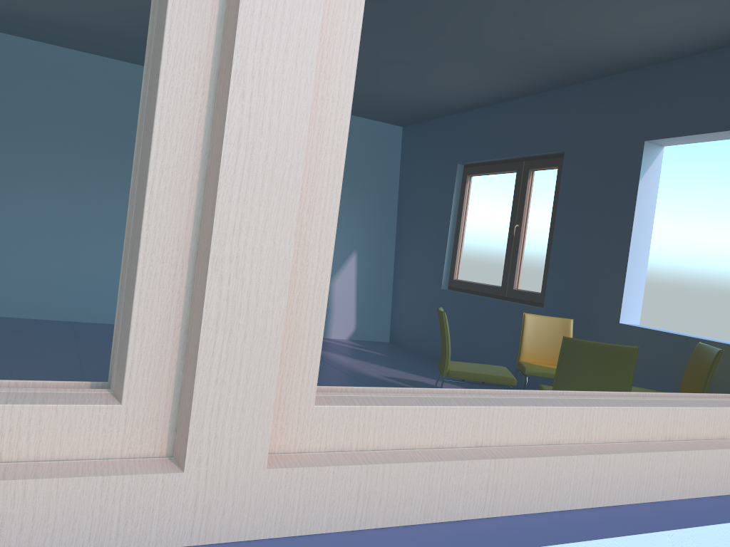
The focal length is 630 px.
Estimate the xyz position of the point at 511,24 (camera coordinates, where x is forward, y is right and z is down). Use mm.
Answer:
(3940, 913, -1553)

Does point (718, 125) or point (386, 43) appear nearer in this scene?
point (718, 125)

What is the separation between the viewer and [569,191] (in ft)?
16.1

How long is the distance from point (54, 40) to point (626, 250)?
5.09 metres

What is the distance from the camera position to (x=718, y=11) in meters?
3.40

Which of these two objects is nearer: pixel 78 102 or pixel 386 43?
pixel 386 43

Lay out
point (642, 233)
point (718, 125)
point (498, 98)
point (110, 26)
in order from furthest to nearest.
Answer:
1. point (498, 98)
2. point (110, 26)
3. point (642, 233)
4. point (718, 125)

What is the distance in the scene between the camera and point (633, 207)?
4.37m

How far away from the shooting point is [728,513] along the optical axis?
77 centimetres

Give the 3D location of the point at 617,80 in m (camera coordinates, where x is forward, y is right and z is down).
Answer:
(4.61, 1.84, -1.41)

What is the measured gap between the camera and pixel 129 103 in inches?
238

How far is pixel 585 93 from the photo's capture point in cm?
487

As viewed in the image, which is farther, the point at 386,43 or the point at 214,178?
the point at 386,43

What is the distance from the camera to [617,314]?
440 cm

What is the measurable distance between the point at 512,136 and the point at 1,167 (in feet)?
14.8

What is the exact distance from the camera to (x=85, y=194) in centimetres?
584

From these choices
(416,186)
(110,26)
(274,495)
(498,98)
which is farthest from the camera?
(416,186)

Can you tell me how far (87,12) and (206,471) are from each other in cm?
510

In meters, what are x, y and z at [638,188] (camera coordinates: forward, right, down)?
(4.35, 1.88, -0.59)

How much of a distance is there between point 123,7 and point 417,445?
4746mm

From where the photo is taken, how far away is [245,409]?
53cm

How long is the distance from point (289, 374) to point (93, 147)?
5.98 m

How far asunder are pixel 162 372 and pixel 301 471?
15 centimetres
